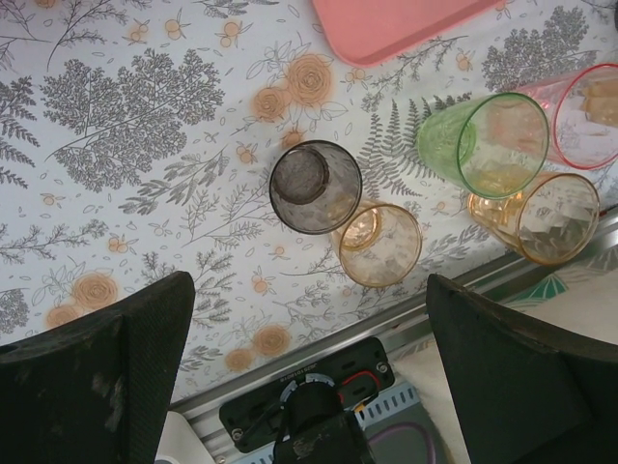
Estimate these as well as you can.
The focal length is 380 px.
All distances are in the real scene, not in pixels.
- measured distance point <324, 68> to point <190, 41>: 4.6 inches
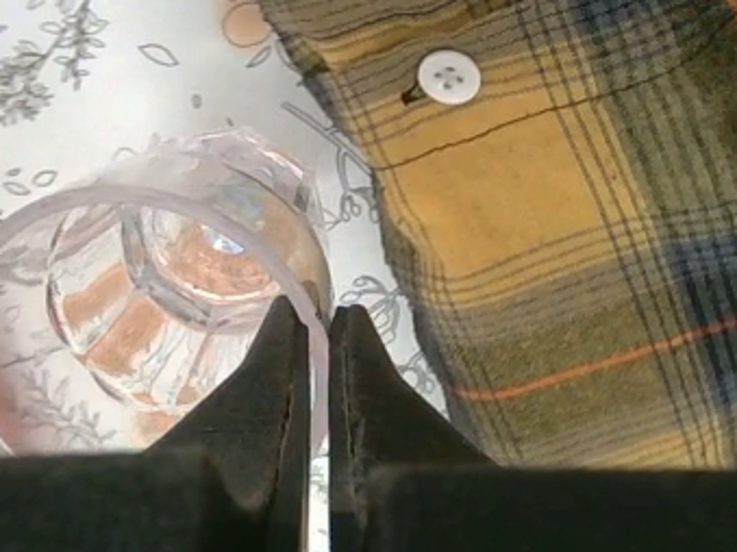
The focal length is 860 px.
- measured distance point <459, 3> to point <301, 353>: 3.2 inches
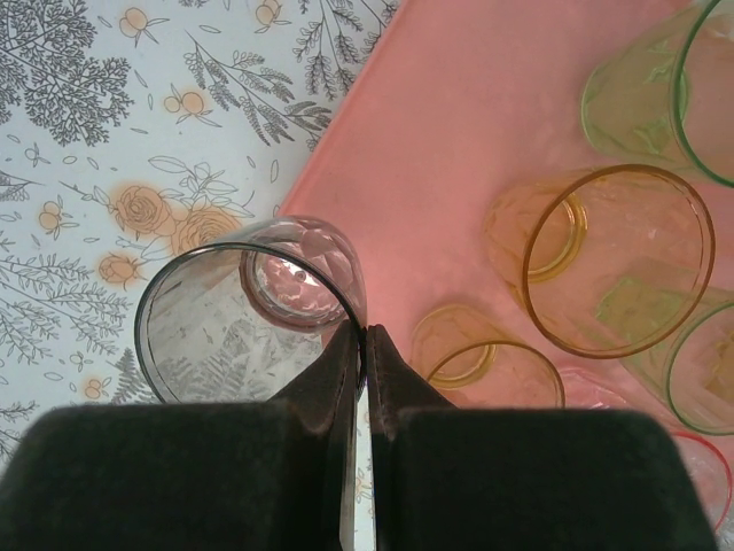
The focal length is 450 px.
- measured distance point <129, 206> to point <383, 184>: 5.7 inches
